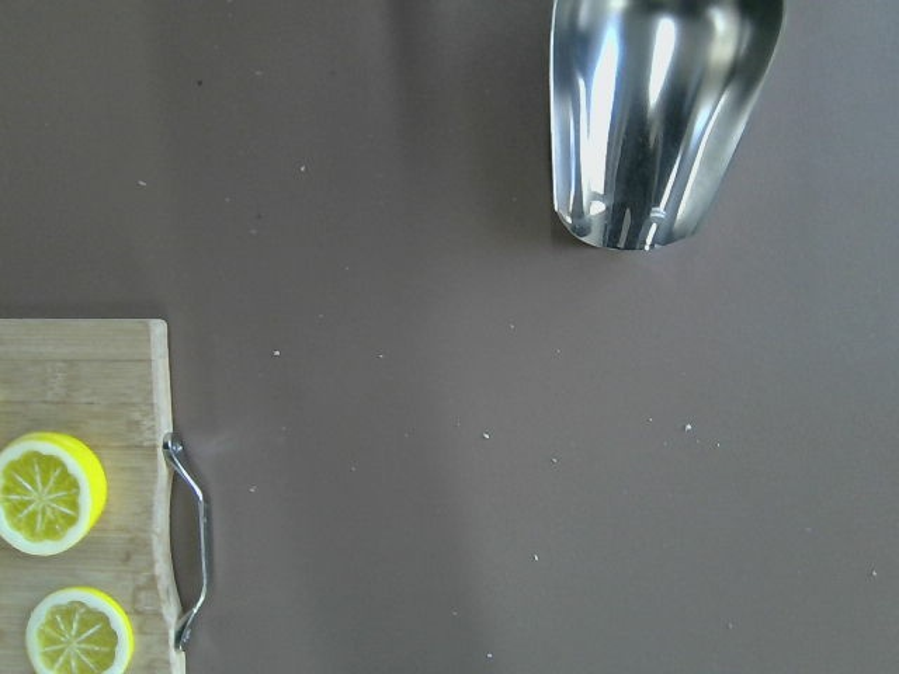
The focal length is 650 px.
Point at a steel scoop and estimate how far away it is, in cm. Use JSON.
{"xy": [653, 77], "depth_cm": 29.5}
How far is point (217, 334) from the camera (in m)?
0.343
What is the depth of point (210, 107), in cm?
33.3
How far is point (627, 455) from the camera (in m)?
0.333
